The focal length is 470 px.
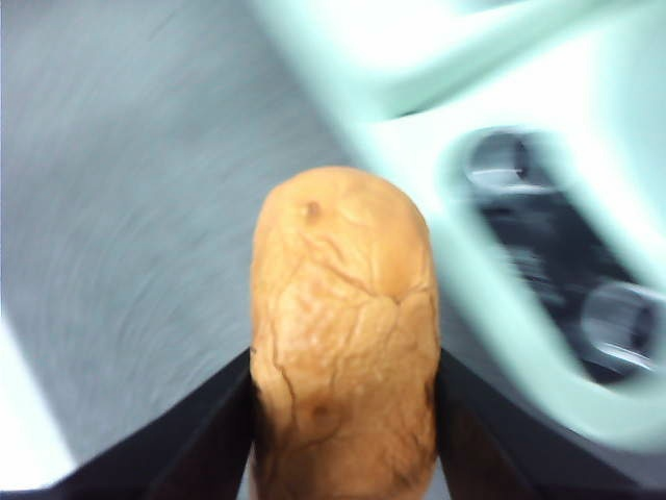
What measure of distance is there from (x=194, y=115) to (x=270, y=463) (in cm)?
23.8

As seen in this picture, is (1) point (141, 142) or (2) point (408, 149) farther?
(1) point (141, 142)

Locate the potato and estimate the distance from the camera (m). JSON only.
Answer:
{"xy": [343, 333], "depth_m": 0.096}

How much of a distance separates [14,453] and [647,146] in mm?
338

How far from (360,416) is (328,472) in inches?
0.50

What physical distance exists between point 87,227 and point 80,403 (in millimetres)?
96

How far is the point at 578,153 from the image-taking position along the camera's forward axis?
218 mm

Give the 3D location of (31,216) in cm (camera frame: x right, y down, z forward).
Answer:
(-17.7, -1.8, 27.0)

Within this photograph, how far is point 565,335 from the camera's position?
7.82 inches

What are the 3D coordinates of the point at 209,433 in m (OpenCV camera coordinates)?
(-0.024, 0.033, 0.085)

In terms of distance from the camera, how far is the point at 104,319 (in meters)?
0.26

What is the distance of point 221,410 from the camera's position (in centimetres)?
9.0

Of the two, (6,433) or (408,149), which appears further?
(6,433)

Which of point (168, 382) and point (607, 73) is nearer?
point (607, 73)

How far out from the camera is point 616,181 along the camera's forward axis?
215 mm

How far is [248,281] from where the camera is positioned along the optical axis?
0.858ft

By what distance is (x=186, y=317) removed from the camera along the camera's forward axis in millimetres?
256

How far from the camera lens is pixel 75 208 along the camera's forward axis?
0.890 ft
